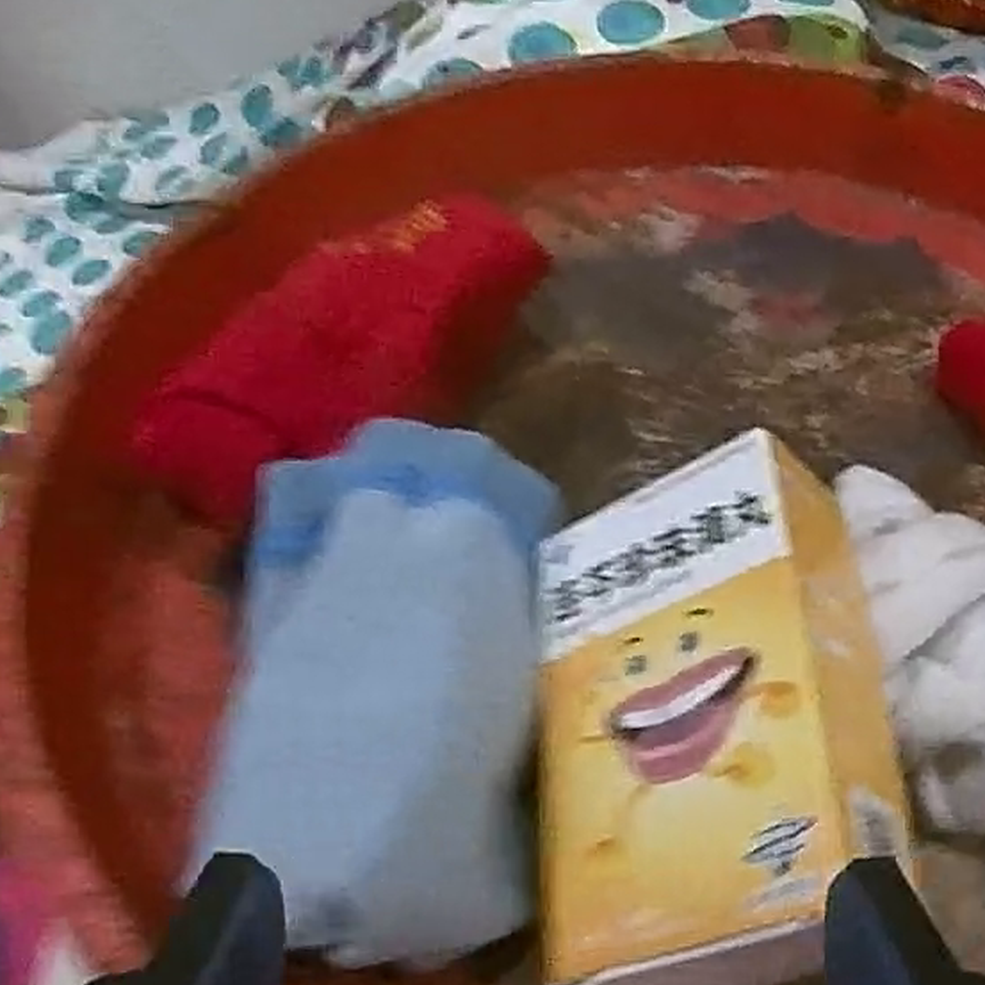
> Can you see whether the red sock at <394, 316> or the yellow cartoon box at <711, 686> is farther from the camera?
The red sock
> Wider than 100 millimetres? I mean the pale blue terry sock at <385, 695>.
No
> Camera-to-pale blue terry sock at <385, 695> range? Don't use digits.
One hundred sixty-nine millimetres
